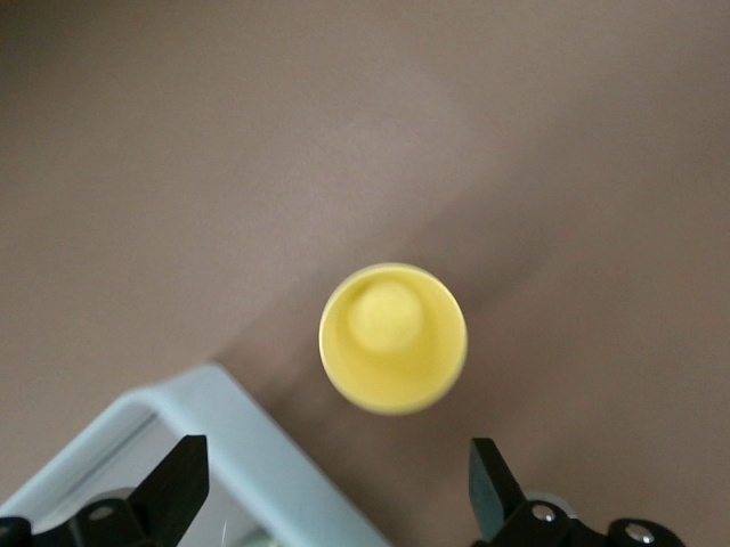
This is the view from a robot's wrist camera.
Report the depth value at pixel (467, 276).
The distance from the camera to pixel (467, 276) is 30.2 cm.
the depth at pixel (403, 21)?
From where the picture was taken, pixel (403, 21) is about 29.1 cm away.
Find which of pixel (343, 520) and pixel (187, 463) lies farther from the camera.
Ranking pixel (343, 520) and pixel (187, 463) by depth, the farther comes out as pixel (343, 520).
At what distance from the camera does pixel (455, 209) appear?
The z-distance from the camera to pixel (455, 209) is 29.9 cm.
depth from camera for pixel (593, 259)
Along the camera's viewing axis, pixel (593, 259) is 30.3 cm out.
What is the true 3D distance from pixel (593, 259) to pixel (467, 276)?
Between pixel (593, 259) and pixel (467, 276), the distance is 8.9 cm.
